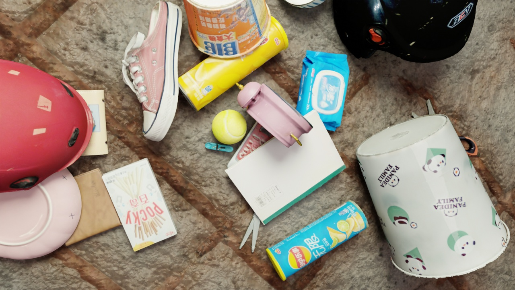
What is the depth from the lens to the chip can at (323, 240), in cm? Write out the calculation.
Edge pixels: (273, 265), (363, 213)
Actual size across the view ≈ 21.7 cm
Size in the image = √((363 - 273)² + (265 - 213)²) = 104 px
Focal length ≈ 370 px
Distance = focal length × actual size / size in the image = 370 × 21.7 / 104 = 77.2 cm
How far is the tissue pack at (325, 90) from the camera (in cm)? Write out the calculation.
Edge pixels: (338, 53), (327, 130)
Actual size across the view ≈ 15.4 cm
Size in the image = √((338 - 327)² + (130 - 53)²) = 78 px
Distance = focal length × actual size / size in the image = 370 × 15.4 / 78 = 73.1 cm
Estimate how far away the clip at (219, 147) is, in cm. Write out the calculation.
Edge pixels: (204, 144), (233, 149)
Actual size across the view ≈ 5.6 cm
Size in the image = √((233 - 204)² + (149 - 144)²) = 29 px
Distance = focal length × actual size / size in the image = 370 × 5.6 / 29 = 71.4 cm
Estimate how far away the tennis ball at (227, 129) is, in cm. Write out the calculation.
Edge pixels: (229, 109), (229, 144)
Actual size across the view ≈ 6.7 cm
Size in the image = 144 - 109 = 35 px
Distance = focal length × actual size / size in the image = 370 × 6.7 / 35 = 70.8 cm
